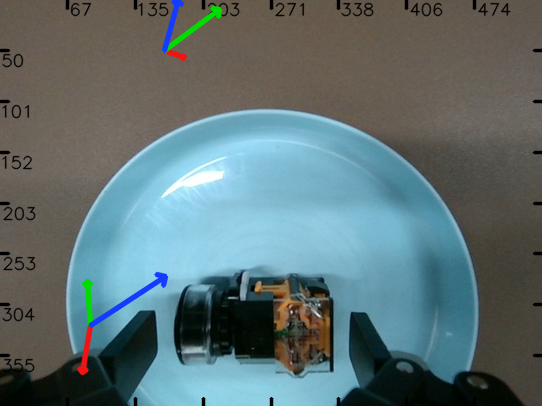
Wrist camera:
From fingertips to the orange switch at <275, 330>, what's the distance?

31 millimeters in a straight line.

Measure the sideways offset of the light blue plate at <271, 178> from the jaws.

9 millimeters to the right or so.

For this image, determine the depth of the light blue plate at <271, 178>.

That's 153 millimeters.

